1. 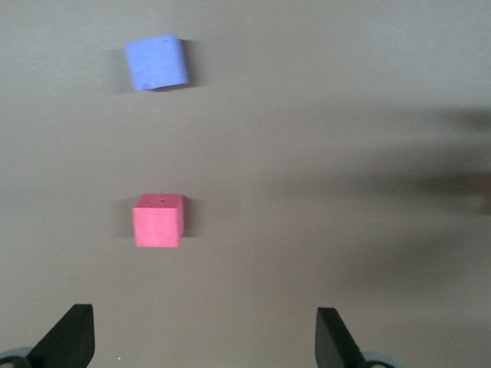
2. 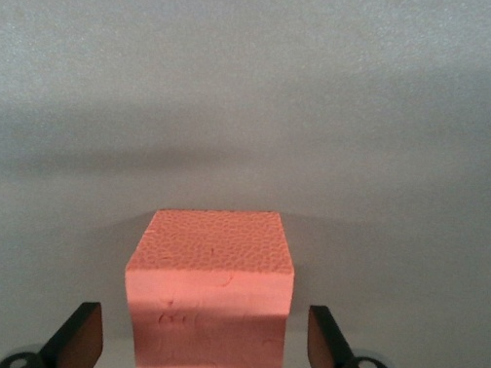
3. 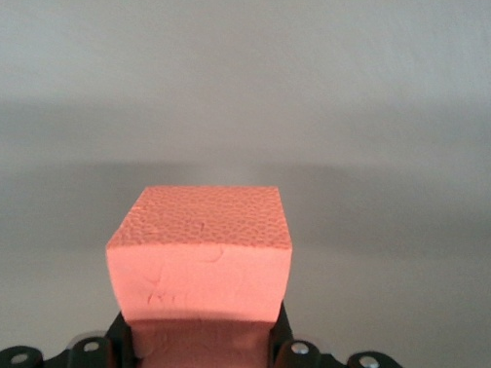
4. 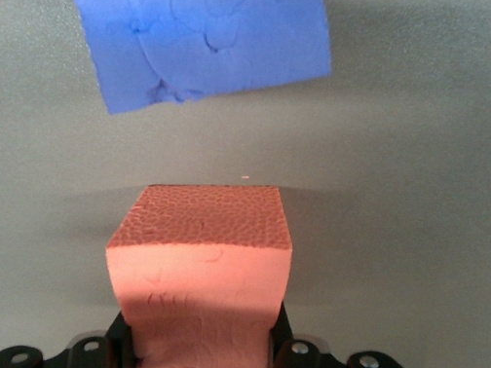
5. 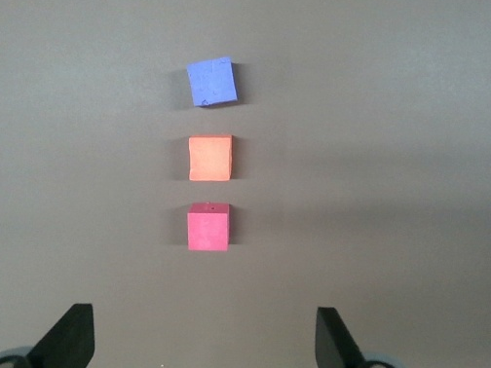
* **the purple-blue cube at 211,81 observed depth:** 52.5 centimetres
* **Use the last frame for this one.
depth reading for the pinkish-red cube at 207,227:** 56.4 centimetres
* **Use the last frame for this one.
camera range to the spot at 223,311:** 65.1 centimetres
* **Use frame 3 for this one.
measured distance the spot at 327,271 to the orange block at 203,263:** 21.6 centimetres
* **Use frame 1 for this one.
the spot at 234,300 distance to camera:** 62.0 centimetres
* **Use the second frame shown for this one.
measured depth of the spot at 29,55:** 16.2 centimetres
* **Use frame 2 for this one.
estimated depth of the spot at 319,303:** 19.8 centimetres
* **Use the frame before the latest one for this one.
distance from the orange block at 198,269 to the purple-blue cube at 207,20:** 7.4 centimetres
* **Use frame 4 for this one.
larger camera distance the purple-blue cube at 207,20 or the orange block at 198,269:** the orange block
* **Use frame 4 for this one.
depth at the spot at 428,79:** 15.5 centimetres
